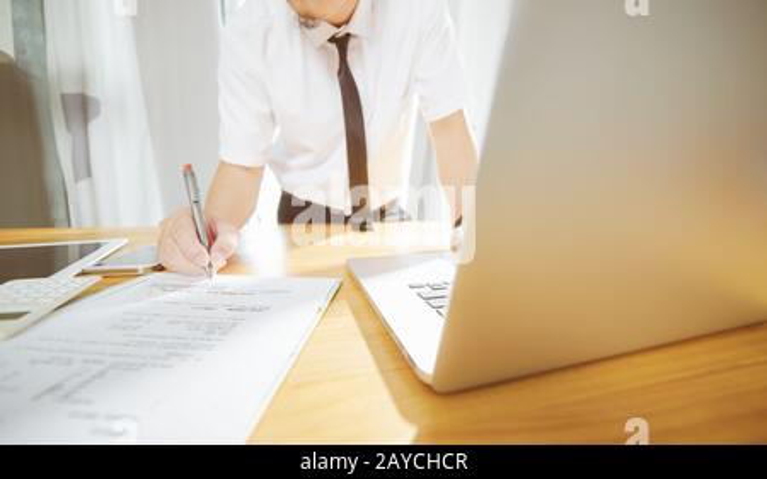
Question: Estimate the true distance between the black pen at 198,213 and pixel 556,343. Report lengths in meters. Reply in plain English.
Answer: The distance separating the black pen at 198,213 and pixel 556,343 is roughly 0.446 meters.

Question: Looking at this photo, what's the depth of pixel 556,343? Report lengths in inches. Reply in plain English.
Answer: Pixel 556,343 sits 13.2 inches from the camera.

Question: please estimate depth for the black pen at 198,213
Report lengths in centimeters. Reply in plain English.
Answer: The black pen at 198,213 sits 62.5 centimeters from the camera.

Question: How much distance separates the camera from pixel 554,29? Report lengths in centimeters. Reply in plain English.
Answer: The z-distance from the camera to pixel 554,29 is 26.0 centimeters.

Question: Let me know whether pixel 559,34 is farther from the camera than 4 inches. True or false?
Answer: true

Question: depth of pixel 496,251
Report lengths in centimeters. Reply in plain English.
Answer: The distance from the camera to pixel 496,251 is 29.8 centimeters.

